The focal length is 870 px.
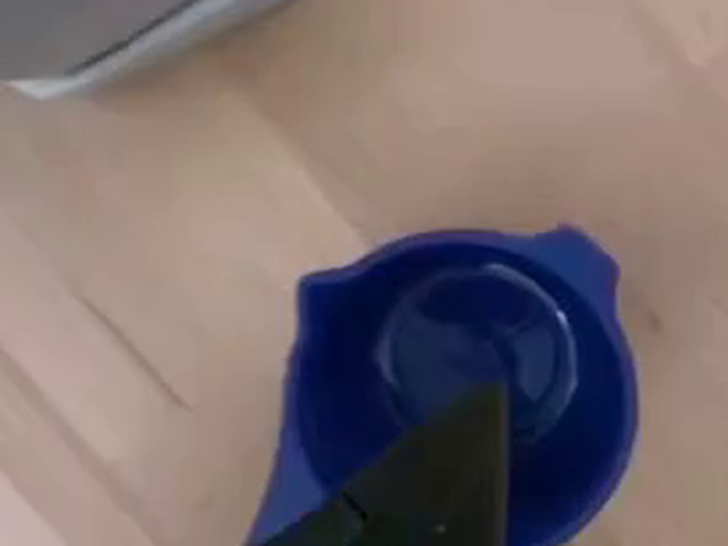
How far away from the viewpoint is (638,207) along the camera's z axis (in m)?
0.21

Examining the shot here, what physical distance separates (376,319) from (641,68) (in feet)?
0.30

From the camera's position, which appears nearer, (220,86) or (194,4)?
(194,4)

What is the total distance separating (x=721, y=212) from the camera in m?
0.21

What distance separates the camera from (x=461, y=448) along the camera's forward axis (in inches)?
3.14

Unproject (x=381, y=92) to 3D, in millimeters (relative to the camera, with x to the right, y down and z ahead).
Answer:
(5, -46, 224)

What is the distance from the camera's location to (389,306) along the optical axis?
22.0 cm

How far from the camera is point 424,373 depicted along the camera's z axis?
22.4 centimetres

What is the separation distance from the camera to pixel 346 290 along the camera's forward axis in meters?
0.19

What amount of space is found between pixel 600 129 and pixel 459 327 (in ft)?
0.20

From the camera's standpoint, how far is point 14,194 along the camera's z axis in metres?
0.25

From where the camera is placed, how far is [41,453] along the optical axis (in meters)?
0.26

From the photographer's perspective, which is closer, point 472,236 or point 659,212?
point 472,236

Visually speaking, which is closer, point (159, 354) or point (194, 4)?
point (194, 4)

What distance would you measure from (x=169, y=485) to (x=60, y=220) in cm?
7.5

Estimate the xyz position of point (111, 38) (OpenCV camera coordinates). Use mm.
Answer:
(-49, -48, 190)

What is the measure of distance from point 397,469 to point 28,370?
198 mm
